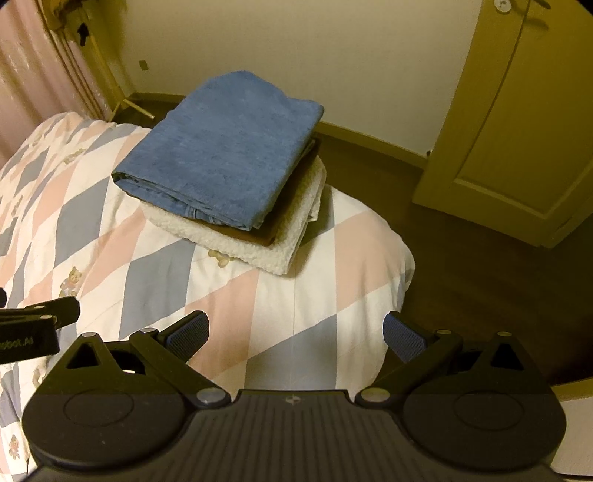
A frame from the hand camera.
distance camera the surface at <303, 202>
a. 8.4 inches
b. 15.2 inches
b.
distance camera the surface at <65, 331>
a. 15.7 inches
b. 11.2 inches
a.
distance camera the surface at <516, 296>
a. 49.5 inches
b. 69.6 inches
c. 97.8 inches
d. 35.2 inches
d.
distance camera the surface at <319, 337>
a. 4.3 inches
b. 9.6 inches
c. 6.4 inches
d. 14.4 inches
d.
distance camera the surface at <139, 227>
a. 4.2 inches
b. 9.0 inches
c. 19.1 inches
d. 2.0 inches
c.
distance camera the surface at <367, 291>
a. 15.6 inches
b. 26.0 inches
a.
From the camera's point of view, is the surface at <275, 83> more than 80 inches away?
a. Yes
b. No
b.
